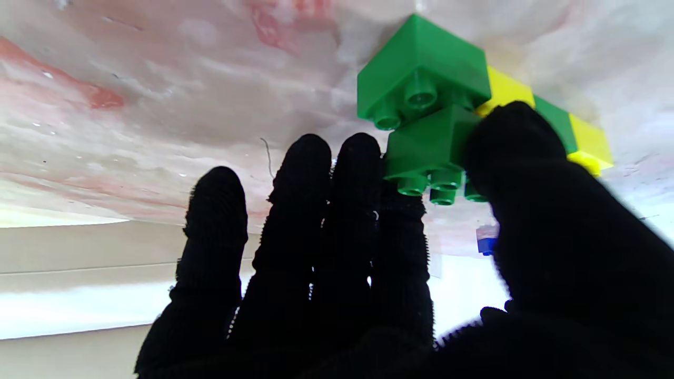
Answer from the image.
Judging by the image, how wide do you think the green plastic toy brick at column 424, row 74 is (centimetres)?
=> 2.8
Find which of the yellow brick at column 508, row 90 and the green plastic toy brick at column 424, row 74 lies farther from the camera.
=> yellow brick
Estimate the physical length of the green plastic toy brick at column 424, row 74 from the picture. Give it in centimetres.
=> 4.2
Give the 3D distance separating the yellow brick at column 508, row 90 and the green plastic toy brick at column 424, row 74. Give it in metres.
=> 0.045
